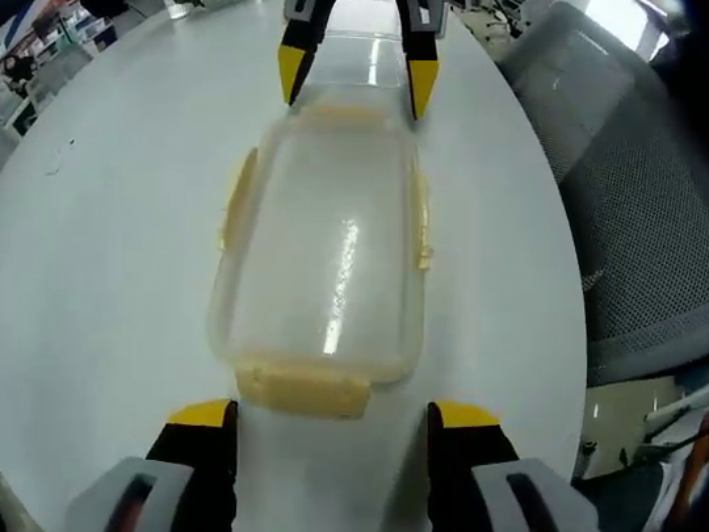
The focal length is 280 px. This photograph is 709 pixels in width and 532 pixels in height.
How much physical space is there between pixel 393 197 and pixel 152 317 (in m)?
0.170

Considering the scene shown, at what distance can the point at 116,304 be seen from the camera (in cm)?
13.8

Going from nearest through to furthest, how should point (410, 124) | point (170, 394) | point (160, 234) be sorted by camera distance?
point (170, 394) < point (160, 234) < point (410, 124)

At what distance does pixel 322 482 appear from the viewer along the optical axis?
0.108 meters

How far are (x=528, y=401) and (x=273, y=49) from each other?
0.434 meters

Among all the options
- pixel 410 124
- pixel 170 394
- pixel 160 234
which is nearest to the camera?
pixel 170 394

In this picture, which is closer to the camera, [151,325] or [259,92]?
[151,325]

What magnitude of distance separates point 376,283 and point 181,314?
0.377ft

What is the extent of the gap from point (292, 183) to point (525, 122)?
0.248m

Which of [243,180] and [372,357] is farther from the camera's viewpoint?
[243,180]

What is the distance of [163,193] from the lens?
0.172 m

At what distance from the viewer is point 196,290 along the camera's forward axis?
5.70 inches

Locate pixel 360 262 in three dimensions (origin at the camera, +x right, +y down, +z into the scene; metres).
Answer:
(0.003, -0.002, 0.154)

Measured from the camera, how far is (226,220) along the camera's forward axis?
0.528 ft

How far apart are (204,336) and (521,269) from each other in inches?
7.74

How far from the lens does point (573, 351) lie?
13.6 cm

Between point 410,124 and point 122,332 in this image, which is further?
point 410,124

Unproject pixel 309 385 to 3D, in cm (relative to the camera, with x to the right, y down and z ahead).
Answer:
(-2.2, 5.7, 12.4)

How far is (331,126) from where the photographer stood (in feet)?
0.646

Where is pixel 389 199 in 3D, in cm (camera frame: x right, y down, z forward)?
(2.2, -4.2, 17.2)

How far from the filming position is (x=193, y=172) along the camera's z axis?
0.589ft

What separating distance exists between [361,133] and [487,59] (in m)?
0.295

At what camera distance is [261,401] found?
122 mm
